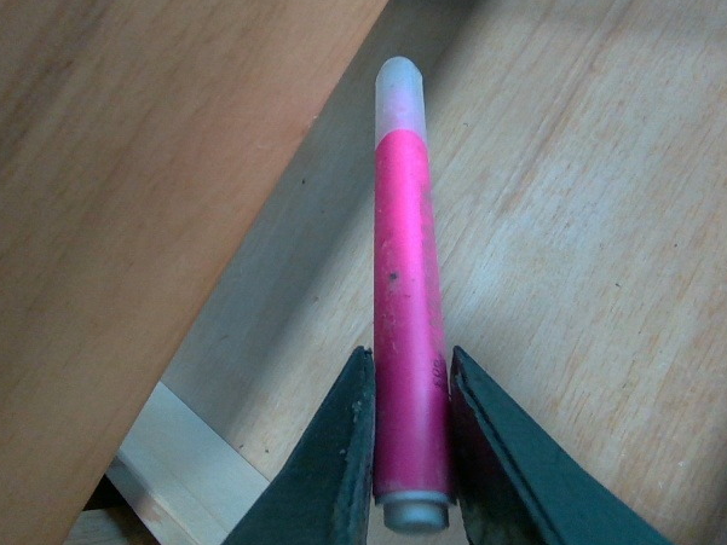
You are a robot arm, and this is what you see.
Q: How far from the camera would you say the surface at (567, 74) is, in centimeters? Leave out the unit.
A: 24.6
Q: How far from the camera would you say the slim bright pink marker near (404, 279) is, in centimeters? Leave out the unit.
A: 10.8
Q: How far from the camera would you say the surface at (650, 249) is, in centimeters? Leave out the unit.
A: 20.4
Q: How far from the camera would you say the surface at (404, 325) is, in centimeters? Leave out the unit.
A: 10.1
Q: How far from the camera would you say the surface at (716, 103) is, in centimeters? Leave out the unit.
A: 21.3
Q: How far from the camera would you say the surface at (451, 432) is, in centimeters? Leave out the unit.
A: 9.1
